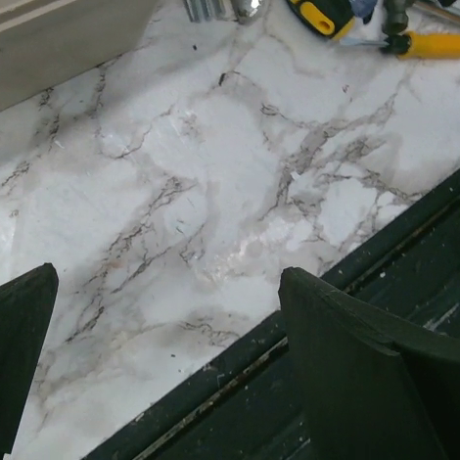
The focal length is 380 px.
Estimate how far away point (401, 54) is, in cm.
30.0
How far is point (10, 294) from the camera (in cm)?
11.3
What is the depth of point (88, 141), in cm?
24.5
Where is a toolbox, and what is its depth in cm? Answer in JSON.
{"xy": [425, 269], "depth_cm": 30.6}
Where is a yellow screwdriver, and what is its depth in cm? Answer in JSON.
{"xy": [410, 44], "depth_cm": 29.2}
